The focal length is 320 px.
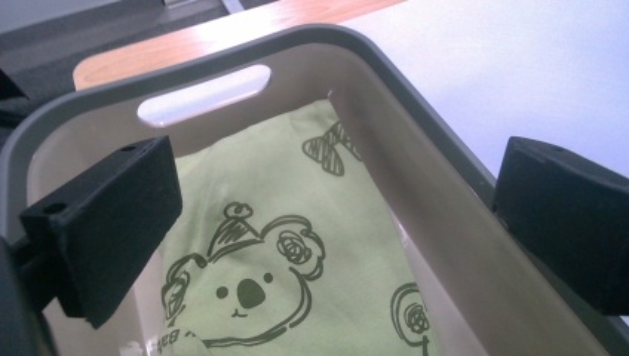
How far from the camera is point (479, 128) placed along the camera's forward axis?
26.9 centimetres

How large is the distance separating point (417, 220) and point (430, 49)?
200mm

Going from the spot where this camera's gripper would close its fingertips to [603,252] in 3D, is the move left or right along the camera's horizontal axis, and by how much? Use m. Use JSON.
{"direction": "right", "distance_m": 0.042}

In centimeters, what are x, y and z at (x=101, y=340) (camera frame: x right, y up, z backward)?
(-10.4, -7.9, -15.6)

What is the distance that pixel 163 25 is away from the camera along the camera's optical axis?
1357 millimetres

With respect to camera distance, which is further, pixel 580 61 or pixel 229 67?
pixel 580 61

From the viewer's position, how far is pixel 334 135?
0.208 m

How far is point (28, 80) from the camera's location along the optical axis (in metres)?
1.205

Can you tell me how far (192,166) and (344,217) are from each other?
0.312 ft

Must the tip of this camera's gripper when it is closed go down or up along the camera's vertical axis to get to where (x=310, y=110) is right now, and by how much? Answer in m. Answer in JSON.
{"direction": "up", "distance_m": 0.040}

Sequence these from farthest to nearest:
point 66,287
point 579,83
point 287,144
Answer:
point 579,83 → point 287,144 → point 66,287

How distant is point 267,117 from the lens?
0.734ft

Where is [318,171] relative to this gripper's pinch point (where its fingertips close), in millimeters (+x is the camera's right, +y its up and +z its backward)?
(-2, 0, -92)

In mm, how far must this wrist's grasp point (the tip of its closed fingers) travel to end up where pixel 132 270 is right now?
63

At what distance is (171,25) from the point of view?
1354 millimetres

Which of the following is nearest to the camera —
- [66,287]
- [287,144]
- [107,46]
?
[66,287]

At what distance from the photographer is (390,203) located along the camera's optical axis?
0.732 ft

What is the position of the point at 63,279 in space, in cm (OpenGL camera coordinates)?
(-4.5, -1.8, -5.6)

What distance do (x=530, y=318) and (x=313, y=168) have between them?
0.132m

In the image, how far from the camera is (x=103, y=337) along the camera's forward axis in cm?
15.8

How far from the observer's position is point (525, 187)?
0.064m

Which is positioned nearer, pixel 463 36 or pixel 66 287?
pixel 66 287

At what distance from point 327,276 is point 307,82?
5.01 inches

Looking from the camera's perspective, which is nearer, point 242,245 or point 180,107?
point 242,245

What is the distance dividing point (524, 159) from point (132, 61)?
38.1cm

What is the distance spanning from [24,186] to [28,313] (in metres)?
0.135

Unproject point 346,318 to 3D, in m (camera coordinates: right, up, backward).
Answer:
(0.016, -0.071, -0.164)
